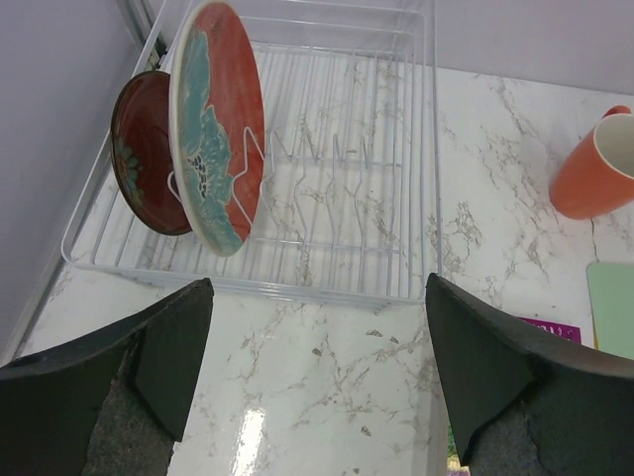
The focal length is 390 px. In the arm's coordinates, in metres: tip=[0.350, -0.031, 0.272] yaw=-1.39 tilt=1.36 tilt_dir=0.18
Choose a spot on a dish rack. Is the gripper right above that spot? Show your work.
Dish rack: at (344, 230)
Going straight down, the gripper lands at: (315, 379)
Error right in the image ≈ 0.031 m
Error up in the image ≈ 0.161 m
Image right, in the arm's axes = (cos(yaw), sin(yaw)) = (cos(-1.39), sin(-1.39)) = (0.180, -0.984)
Image up, in the arm's axes = (-sin(yaw), cos(yaw)) = (0.984, 0.180)
Move = error right × image right + error up × image up = 0.031 × (0.180, -0.984) + 0.161 × (0.984, 0.180) = (0.164, -0.002) m
Goal = tip + move = (0.350, -0.031) + (0.164, -0.002) = (0.514, -0.033) m
Distance to move = √(0.164² + (-0.002)²) = 0.164 m
Lined up (within 0.02 m)? 0.164 ≥ 0.02, so no
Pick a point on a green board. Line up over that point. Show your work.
Green board: at (610, 280)
Going straight down, the gripper lands at: (315, 379)
Error right in the image ≈ 0.323 m
Error up in the image ≈ 0.102 m
Image right, in the arm's axes = (cos(yaw), sin(yaw)) = (cos(-1.39), sin(-1.39)) = (0.180, -0.984)
Image up, in the arm's axes = (-sin(yaw), cos(yaw)) = (0.984, 0.180)
Move = error right × image right + error up × image up = 0.323 × (0.180, -0.984) + 0.102 × (0.984, 0.180) = (0.159, -0.299) m
Goal = tip + move = (0.350, -0.031) + (0.159, -0.299) = (0.509, -0.330) m
Distance to move = √(0.159² + (-0.299)²) = 0.339 m
Lined up before moving (within 0.02 m)? 0.339 ≥ 0.02, so no
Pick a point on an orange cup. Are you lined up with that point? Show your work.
Orange cup: at (592, 183)
Going straight down, the gripper lands at: (315, 379)
Error right in the image ≈ 0.279 m
Error up in the image ≈ 0.178 m
Image right, in the arm's axes = (cos(yaw), sin(yaw)) = (cos(-1.39), sin(-1.39)) = (0.180, -0.984)
Image up, in the arm's axes = (-sin(yaw), cos(yaw)) = (0.984, 0.180)
Move = error right × image right + error up × image up = 0.279 × (0.180, -0.984) + 0.178 × (0.984, 0.180) = (0.225, -0.242) m
Goal = tip + move = (0.350, -0.031) + (0.225, -0.242) = (0.575, -0.273) m
Distance to move = √(0.225² + (-0.242)²) = 0.330 m
Lined up (within 0.02 m)? 0.330 ≥ 0.02, so no
